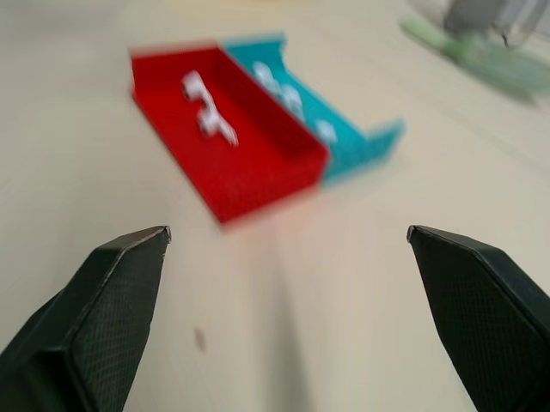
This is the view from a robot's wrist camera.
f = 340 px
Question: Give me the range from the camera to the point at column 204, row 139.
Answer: The camera is 10.3 in from the point at column 204, row 139.

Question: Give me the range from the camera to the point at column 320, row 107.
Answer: The camera is 12.5 in from the point at column 320, row 107.

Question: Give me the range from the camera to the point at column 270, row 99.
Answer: The camera is 10.3 in from the point at column 270, row 99.

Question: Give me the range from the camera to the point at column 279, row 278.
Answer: The camera is 7.6 in from the point at column 279, row 278.

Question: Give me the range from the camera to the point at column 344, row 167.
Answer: The camera is 9.9 in from the point at column 344, row 167.

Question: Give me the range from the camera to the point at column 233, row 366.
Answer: The camera is 6.2 in from the point at column 233, row 366.

